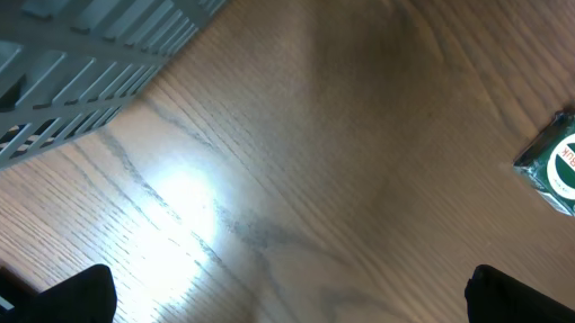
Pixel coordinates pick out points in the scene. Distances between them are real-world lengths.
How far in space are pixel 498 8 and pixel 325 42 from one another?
5.75 inches

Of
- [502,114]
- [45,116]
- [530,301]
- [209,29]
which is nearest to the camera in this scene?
[530,301]

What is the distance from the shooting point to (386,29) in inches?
11.66

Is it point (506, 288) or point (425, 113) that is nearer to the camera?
point (506, 288)

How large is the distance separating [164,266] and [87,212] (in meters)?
0.080

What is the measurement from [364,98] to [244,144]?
108 mm

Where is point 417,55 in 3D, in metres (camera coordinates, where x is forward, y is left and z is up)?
(0.300, -0.107, 0.088)

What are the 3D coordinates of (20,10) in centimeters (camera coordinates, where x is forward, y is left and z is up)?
(9.1, 6.7, 3.8)

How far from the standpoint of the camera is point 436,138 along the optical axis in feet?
1.027

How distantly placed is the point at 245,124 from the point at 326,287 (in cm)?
16.3

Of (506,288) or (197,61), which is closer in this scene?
(506,288)

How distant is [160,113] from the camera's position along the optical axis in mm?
300

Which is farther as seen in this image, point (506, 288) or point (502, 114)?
point (502, 114)

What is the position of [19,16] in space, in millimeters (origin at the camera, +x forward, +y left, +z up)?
(93, 69, 37)

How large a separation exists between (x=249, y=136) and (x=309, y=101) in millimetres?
57

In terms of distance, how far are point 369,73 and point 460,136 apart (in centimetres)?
9.7

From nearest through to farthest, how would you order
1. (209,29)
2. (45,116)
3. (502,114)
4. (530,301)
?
(530,301) < (45,116) < (209,29) < (502,114)

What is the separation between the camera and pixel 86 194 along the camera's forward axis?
308 millimetres

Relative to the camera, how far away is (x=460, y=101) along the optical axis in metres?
0.308

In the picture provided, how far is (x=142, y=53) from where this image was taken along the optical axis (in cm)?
20.4

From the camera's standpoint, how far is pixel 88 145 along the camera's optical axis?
302 millimetres

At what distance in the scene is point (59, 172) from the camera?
305 mm

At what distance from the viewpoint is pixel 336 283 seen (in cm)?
33.1
